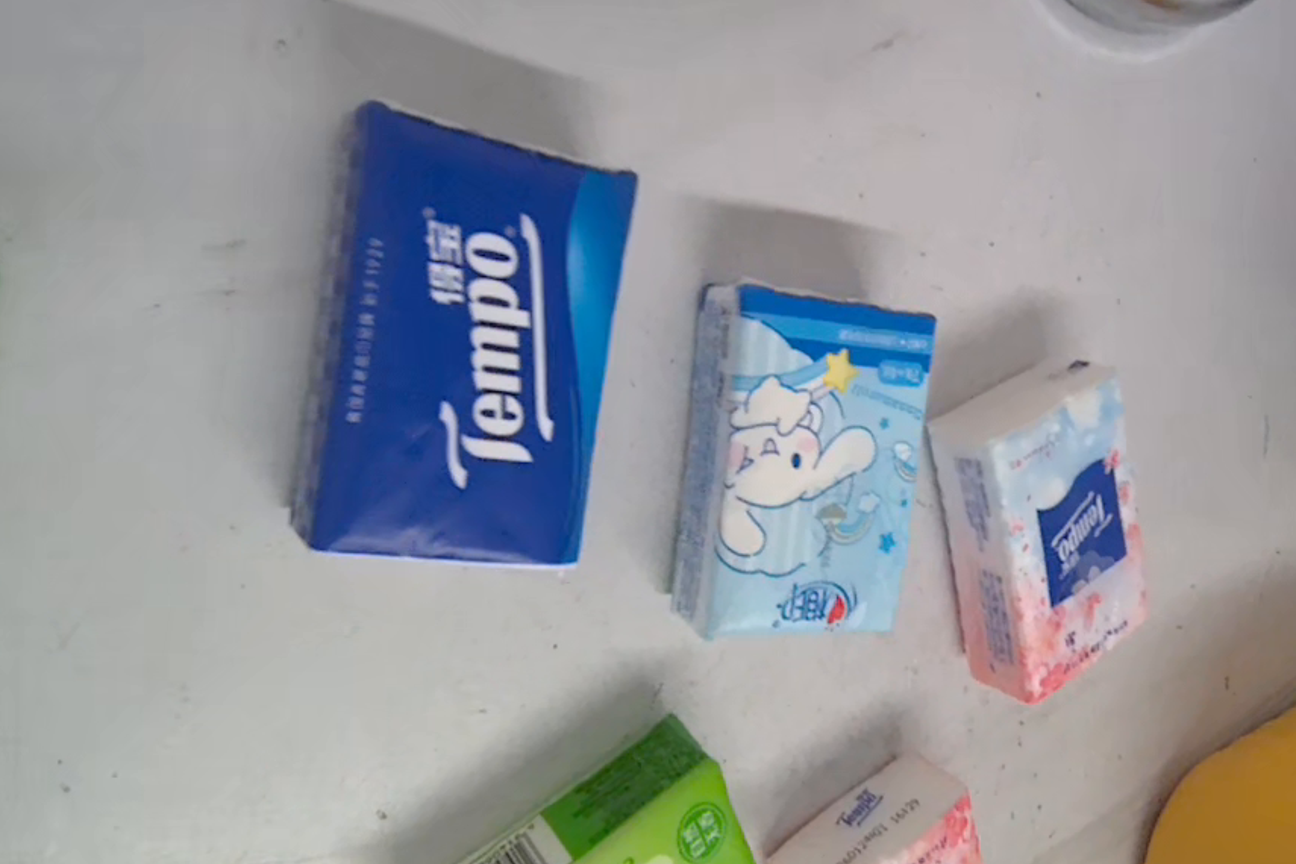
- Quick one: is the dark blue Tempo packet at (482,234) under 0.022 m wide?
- no
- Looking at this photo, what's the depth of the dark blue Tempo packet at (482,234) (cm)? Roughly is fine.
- 18 cm
